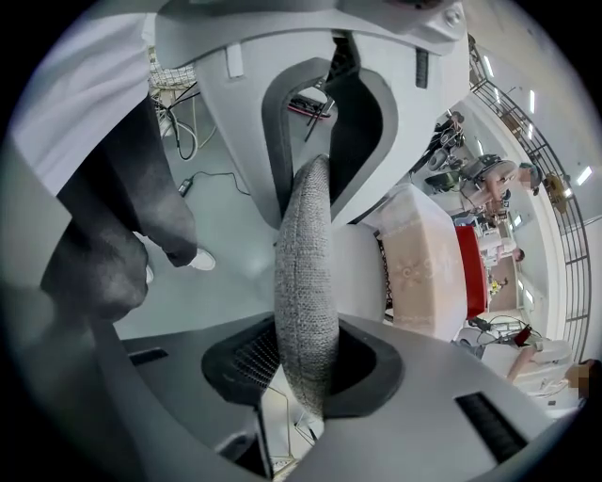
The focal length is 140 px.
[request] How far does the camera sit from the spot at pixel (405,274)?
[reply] 436 millimeters
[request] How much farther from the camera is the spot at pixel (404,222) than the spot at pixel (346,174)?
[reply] 394 millimeters
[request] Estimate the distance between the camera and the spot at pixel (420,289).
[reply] 373 millimeters
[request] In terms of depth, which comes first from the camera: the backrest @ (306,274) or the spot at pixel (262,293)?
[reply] the backrest @ (306,274)
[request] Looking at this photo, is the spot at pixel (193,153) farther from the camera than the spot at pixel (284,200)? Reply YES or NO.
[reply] YES
